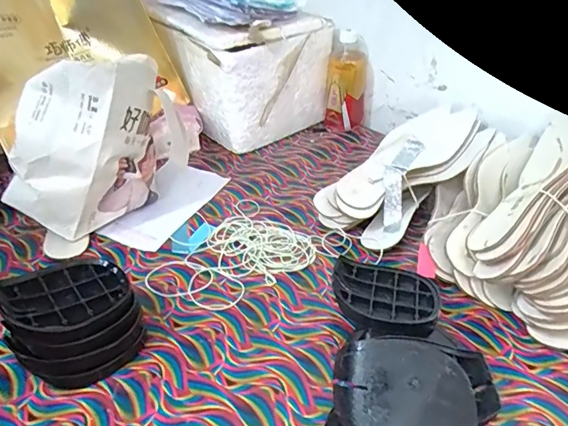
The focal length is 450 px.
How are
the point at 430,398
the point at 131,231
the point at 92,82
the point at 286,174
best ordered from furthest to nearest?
the point at 286,174
the point at 131,231
the point at 92,82
the point at 430,398

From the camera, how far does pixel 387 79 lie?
34.50 inches

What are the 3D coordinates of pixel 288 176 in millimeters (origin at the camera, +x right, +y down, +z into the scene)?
(9, -63, 785)

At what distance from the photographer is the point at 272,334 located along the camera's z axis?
517 millimetres

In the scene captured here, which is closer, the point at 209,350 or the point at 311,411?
the point at 311,411

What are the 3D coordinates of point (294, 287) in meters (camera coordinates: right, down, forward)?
(0.014, 0.094, 0.570)

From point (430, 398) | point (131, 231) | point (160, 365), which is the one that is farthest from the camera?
point (131, 231)

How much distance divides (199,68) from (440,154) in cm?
46.4

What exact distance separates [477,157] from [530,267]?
0.228 meters

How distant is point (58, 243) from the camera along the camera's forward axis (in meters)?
0.637

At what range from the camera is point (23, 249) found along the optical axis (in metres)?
0.642

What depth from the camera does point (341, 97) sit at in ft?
2.884

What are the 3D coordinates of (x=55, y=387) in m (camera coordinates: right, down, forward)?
(-0.231, 0.177, 0.455)

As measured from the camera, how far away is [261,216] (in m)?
0.691

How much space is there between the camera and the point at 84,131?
0.598m

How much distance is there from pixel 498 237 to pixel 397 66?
46.2 centimetres

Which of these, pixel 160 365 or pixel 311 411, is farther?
pixel 160 365

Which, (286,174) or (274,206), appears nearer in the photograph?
(274,206)

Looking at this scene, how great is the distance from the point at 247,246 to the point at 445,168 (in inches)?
12.62

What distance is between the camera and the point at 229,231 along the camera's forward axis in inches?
25.83

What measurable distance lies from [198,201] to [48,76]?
0.890ft

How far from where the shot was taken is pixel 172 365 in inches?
19.07

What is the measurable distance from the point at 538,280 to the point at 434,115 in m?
0.364
